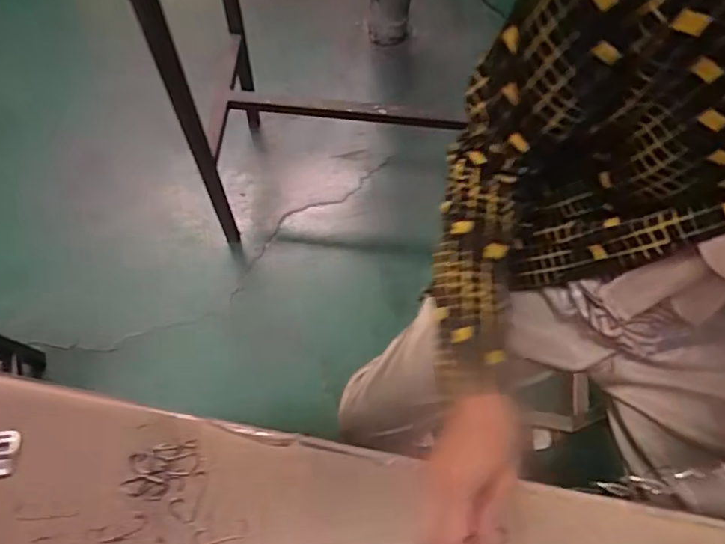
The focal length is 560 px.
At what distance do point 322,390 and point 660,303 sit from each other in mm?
918

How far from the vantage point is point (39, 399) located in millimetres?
508

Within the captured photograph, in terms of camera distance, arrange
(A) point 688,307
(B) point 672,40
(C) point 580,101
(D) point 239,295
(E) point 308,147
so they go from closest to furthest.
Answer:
1. (B) point 672,40
2. (C) point 580,101
3. (A) point 688,307
4. (D) point 239,295
5. (E) point 308,147

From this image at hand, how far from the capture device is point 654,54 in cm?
36.1

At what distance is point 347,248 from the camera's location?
4.831ft

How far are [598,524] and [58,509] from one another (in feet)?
1.548

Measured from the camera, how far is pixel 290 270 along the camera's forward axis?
4.756 ft

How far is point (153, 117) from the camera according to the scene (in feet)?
5.339

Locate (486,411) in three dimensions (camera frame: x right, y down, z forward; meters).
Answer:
(0.096, 0.108, 0.438)

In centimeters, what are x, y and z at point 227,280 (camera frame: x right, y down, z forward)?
(-35.0, 2.2, 143.1)

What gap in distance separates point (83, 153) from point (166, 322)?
48.5 cm

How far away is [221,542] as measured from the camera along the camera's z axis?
473mm

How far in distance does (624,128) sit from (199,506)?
1.522ft

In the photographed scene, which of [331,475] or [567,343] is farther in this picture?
[567,343]

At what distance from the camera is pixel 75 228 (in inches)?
55.50

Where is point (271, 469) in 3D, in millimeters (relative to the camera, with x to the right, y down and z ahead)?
(-82, 177, 495)

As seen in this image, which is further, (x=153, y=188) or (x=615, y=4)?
(x=153, y=188)

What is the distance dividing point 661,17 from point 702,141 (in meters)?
0.095

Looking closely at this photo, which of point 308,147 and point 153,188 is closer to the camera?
point 153,188

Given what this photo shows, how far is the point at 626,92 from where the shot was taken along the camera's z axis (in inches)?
15.06

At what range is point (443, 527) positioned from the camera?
41.6cm

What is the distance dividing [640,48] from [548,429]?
97.4 centimetres

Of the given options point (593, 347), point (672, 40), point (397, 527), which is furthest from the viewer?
point (593, 347)
